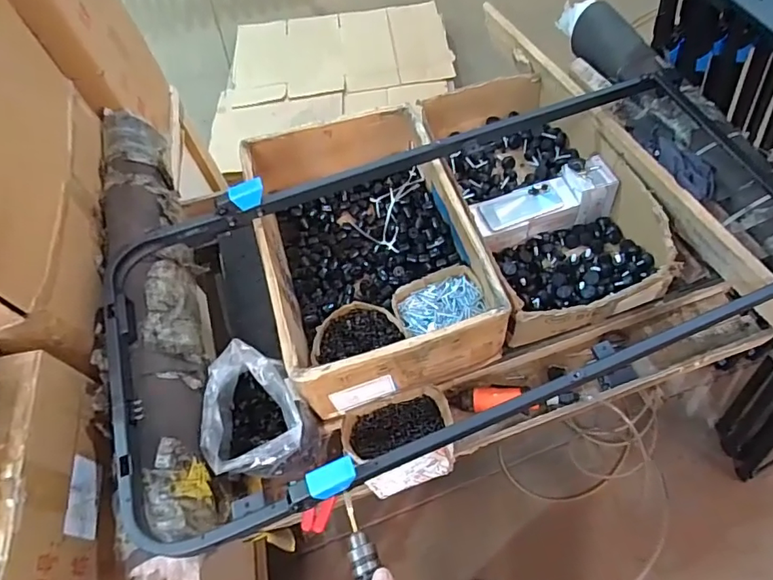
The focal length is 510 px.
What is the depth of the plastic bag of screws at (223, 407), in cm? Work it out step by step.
Edges: (237, 338), (237, 474)
Real size ≈ 20.9 cm
Size in the image = 474 - 338 = 136 px
Distance = focal length * real size / size in the image = 510 * 20.9 / 136 = 78.4 cm
